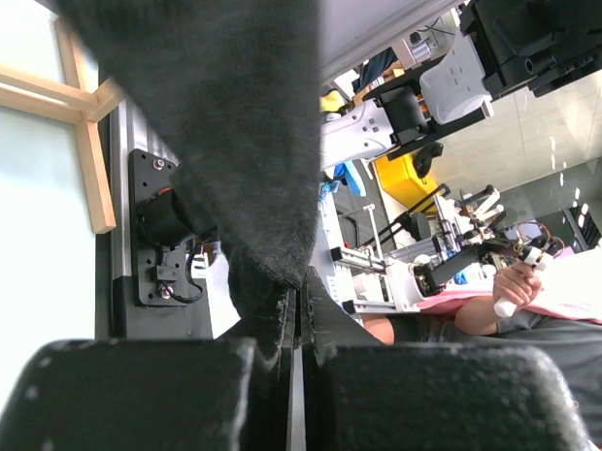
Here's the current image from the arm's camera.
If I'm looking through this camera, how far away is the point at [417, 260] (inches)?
The camera sees the point at [417, 260] at a depth of 41 inches.
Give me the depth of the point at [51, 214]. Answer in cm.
Along the camera's viewing axis, the point at [51, 214] is 37 centimetres out.
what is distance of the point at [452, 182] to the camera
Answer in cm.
The point at [452, 182] sits 452 centimetres from the camera.
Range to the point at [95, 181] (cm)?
From where the picture was taken, the point at [95, 181] is about 40 centimetres away.
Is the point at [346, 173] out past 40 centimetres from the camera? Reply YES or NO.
YES
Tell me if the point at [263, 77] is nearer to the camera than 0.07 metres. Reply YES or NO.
NO
